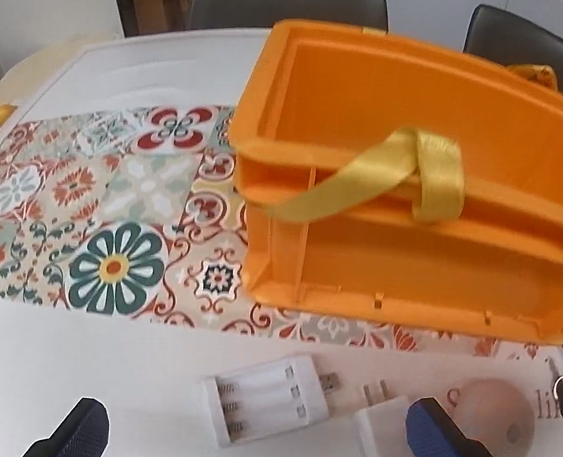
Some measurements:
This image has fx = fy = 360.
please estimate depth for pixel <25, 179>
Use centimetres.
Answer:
36.3 cm.
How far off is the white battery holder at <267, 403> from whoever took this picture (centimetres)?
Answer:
21.6 cm.
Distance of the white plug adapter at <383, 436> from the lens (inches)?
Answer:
7.4 in.
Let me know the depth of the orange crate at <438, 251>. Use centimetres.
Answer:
20.1 cm.
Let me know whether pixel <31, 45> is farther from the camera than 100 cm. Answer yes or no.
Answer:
Yes.
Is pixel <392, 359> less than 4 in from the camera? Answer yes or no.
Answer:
No.
